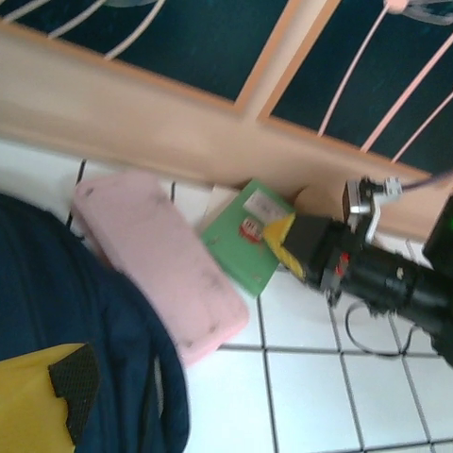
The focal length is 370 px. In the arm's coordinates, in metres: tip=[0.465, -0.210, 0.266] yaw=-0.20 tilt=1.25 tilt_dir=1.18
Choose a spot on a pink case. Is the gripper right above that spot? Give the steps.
Pink case: at (152, 264)
Where the gripper would land: below the picture
Offset right in the picture ≈ -0.008 m
Offset up in the picture ≈ 0.169 m
Picture right, in the arm's axes = (cos(yaw), sin(yaw)) = (cos(-0.20), sin(-0.20)) = (0.980, -0.199)
Picture up, in the arm's axes = (-sin(yaw), cos(yaw)) = (0.199, 0.980)
Move = offset right × picture right + offset up × picture up = -0.008 × (0.980, -0.199) + 0.169 × (0.199, 0.980) = (0.026, 0.167) m
New position = tip + move = (0.465, -0.210) + (0.026, 0.167) = (0.491, -0.043) m
Length of the move = √(0.026² + 0.167²) = 0.169 m
Lined up (within 0.02 m)? 0.169 ≥ 0.02, so no
